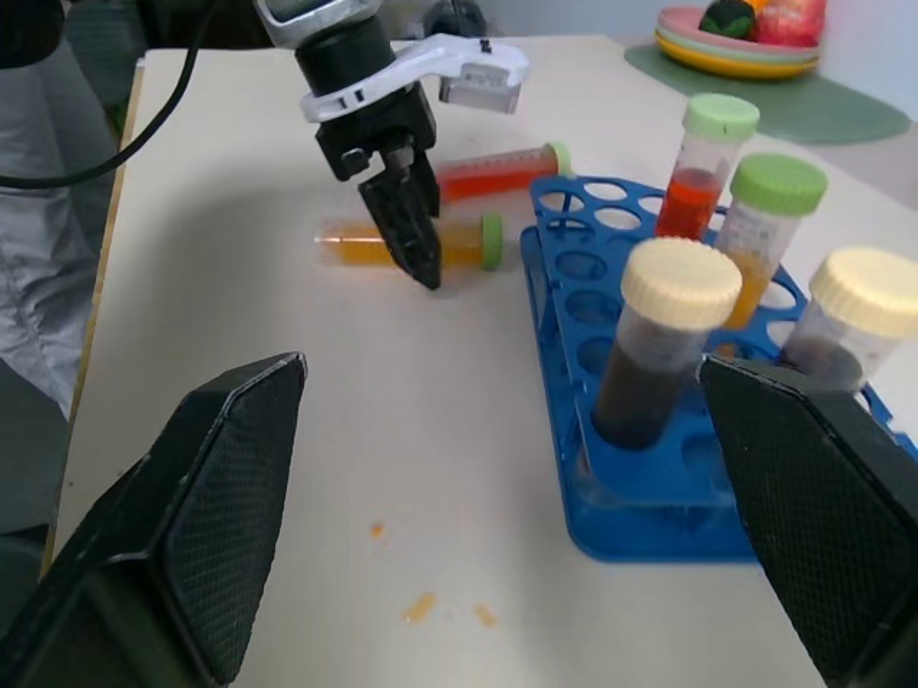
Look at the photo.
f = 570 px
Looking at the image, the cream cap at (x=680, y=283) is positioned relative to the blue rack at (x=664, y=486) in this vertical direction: up.
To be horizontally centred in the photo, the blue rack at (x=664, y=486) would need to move left.
